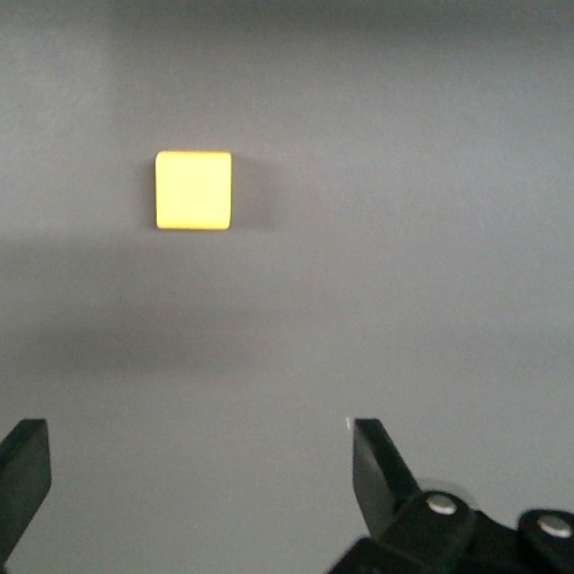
How wide do my fingers need to spread to hold the yellow block at <192, 179>?
[1] 127 millimetres
[2] 80 millimetres
[3] 50 millimetres
[3] 50 millimetres

Depth reading at the yellow block at <192, 179>?
[1] 693 millimetres
[2] 179 millimetres
[3] 352 millimetres
[3] 352 millimetres

